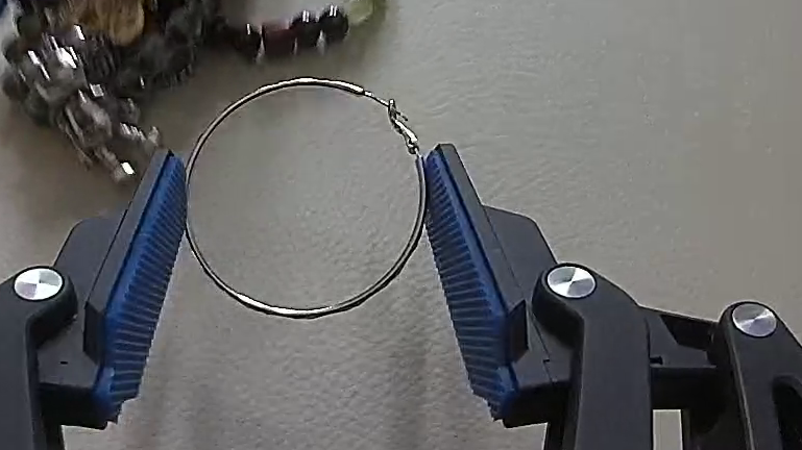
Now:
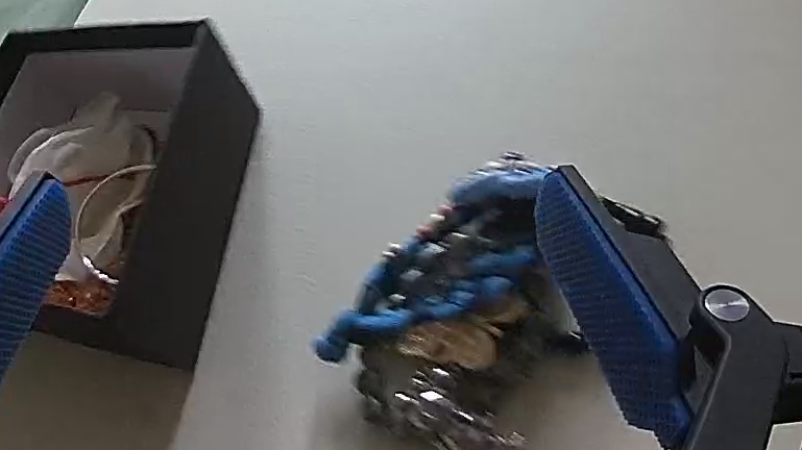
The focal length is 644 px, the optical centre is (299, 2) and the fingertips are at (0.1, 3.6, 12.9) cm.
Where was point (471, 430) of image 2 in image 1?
[97, 110]
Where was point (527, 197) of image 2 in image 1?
out of view
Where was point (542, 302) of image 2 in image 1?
out of view
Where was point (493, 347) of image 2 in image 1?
[143, 20]
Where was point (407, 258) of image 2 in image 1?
out of view
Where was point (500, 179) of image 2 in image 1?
out of view
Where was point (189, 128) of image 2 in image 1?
out of view
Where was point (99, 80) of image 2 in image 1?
out of view
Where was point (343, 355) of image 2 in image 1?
out of view
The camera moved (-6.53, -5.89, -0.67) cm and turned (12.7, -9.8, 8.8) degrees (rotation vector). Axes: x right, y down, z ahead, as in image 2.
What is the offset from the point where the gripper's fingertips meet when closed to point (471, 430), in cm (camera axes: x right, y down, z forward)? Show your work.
Match in image 1: (97, 110)
Lens distortion: too large to triangulate
Depth: about 15.0 cm
Right of the camera: about 5.0 cm
Down from the camera: about 12.4 cm
From the fingertips = (right, down, depth) - fingertips = (5.0, 12.4, 15.0) - (0.1, 3.6, 12.9) = (4.9, 8.8, 2.1) cm
Would the fingertips close on that exact spot? no
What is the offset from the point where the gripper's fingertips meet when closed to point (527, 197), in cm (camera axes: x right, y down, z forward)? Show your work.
Match in image 1: out of view, so can't triangulate
Depth: about 18.1 cm
Right of the camera: about 6.9 cm
Down from the camera: about 6.0 cm
From the fingertips = (right, down, depth) - fingertips = (6.9, 6.0, 18.1) - (0.1, 3.6, 12.9) = (6.8, 2.4, 5.2) cm
Would the fingertips close on that exact spot? no
